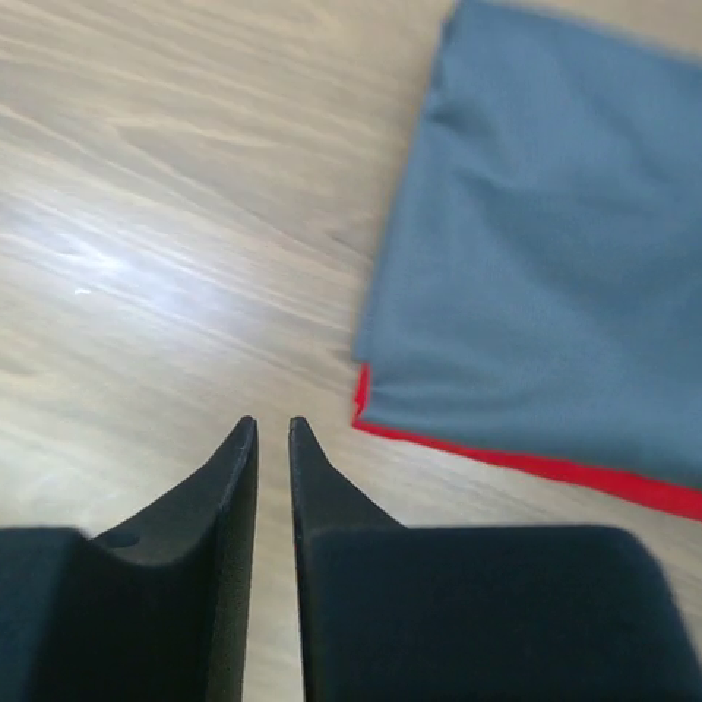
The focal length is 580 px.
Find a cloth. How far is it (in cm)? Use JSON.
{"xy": [559, 329], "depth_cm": 23.7}
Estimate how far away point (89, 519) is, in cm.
31.1
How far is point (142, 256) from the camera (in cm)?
31.6
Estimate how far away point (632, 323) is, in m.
0.233
